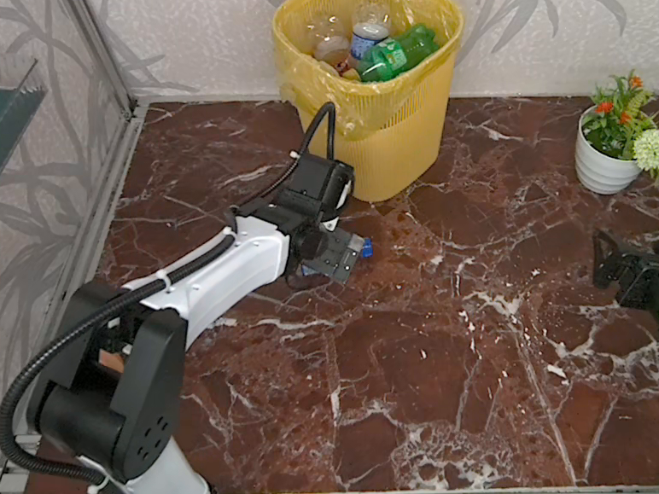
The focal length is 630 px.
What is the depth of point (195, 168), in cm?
113.1
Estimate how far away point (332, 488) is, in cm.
79.9
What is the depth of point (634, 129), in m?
0.97
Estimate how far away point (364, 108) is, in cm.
87.7
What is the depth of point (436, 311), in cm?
95.1
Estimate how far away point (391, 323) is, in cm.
94.1
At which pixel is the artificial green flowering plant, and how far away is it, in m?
(621, 124), 0.991 m
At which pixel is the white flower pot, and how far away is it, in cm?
(605, 173), 102.9 cm
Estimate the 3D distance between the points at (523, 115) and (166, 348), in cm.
88.9
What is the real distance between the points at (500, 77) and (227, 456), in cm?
80.7
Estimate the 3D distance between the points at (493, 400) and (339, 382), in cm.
21.6
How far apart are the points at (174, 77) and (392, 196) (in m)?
0.50
